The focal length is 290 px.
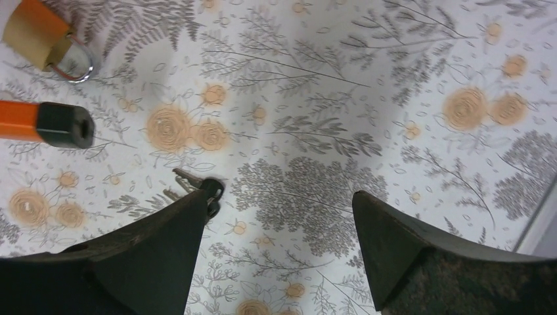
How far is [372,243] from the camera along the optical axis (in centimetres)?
11.8

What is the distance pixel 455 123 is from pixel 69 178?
1.244 feet

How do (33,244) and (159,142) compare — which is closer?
(159,142)

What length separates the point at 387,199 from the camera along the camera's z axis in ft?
0.927

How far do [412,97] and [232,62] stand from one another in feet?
0.550

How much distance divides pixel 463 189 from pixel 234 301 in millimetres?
266

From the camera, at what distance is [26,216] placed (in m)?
0.291

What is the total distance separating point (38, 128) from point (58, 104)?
0.050 ft

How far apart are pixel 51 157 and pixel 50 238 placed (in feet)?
0.291

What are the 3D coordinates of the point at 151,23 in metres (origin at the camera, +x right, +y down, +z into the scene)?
(-0.115, -0.122, 0.249)

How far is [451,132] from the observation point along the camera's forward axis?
0.876 feet

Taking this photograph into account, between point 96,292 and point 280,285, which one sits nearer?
point 96,292

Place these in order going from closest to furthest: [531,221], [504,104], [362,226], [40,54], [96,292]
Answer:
[96,292]
[362,226]
[40,54]
[504,104]
[531,221]

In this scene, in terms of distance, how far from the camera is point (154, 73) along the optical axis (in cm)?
25.8

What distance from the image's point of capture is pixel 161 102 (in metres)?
0.264

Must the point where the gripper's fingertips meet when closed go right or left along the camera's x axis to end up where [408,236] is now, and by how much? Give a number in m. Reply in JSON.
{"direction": "right", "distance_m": 0.039}

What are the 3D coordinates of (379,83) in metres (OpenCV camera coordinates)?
(0.090, -0.070, 0.258)

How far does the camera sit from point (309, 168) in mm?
277

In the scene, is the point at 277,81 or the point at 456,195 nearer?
the point at 277,81

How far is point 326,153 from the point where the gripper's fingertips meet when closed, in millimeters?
134

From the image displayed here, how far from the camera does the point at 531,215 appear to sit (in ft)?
0.933

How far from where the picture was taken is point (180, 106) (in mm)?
265

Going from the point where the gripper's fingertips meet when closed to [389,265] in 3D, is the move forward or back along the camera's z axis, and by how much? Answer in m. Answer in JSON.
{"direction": "back", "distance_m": 0.050}

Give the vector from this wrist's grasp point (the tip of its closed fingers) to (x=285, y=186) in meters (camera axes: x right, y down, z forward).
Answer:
(0.005, 0.007, 0.131)

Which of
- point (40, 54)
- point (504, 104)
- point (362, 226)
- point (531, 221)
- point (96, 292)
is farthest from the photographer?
point (531, 221)

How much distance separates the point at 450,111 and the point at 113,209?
343 mm

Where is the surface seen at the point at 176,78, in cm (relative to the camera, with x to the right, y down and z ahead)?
(-9.6, -7.5, 25.9)
